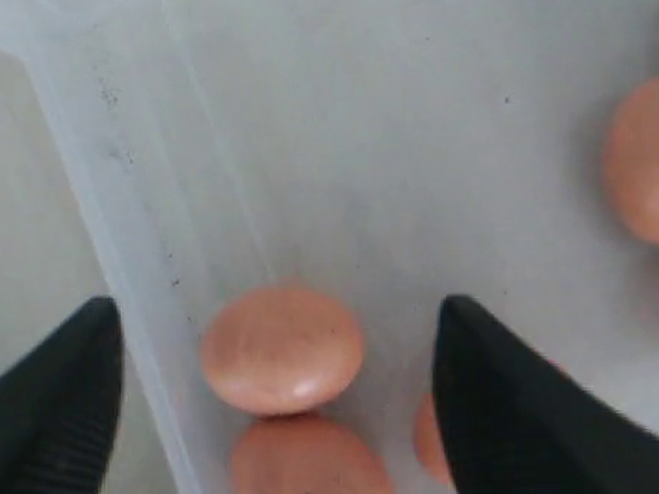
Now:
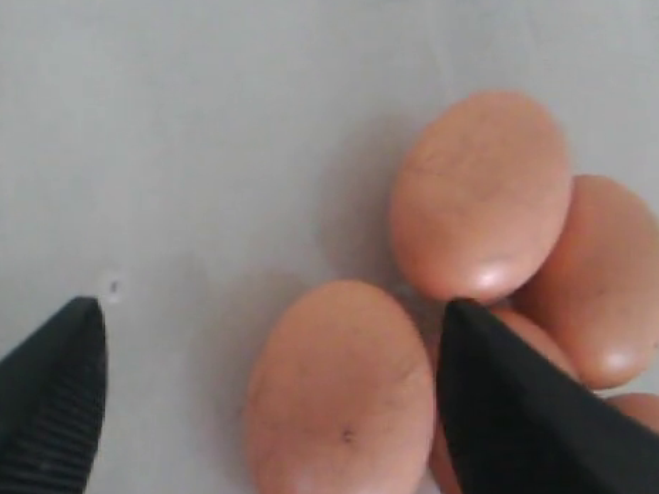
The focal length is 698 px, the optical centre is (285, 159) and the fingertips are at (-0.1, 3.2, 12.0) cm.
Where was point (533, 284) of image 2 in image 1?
out of view
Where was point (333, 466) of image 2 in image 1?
out of view
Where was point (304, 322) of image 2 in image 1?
[639, 102]
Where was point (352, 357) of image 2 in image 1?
out of view
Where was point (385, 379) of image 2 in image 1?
out of view
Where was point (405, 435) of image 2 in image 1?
out of view
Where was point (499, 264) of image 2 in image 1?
out of view
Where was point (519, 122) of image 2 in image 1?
out of view
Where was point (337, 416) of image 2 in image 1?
out of view
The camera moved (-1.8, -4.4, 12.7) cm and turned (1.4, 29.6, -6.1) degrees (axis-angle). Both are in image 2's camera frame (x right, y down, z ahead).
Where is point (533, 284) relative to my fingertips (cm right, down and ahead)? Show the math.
Match in image 1: out of view, so can't triangulate
Depth by eye ≈ 18.4 cm
Right of the camera = (x − centre x) × depth ÷ focal length = (533 − 285) × 18.4 ÷ 698 = 6.5 cm
Down from the camera = (y − centre y) × depth ÷ focal length = (284 − 159) × 18.4 ÷ 698 = 3.3 cm
From the fingertips = (right, down, depth) − fingertips = (6.5, 3.3, 18.4) − (-0.1, 3.2, 12.0) = (6.6, 0.1, 6.4) cm
Between the fingers? no
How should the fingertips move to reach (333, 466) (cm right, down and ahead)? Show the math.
Match in image 1: out of view, so can't triangulate
Depth by eye ≈ 14.3 cm
Right of the camera = (x − centre x) × depth ÷ focal length = (333 − 285) × 14.3 ÷ 698 = 1.0 cm
Down from the camera = (y − centre y) × depth ÷ focal length = (466 − 159) × 14.3 ÷ 698 = 6.3 cm
From the fingertips = (right, down, depth) − fingertips = (1.0, 6.3, 14.3) − (-0.1, 3.2, 12.0) = (1.1, 3.1, 2.3) cm
Between the fingers? no
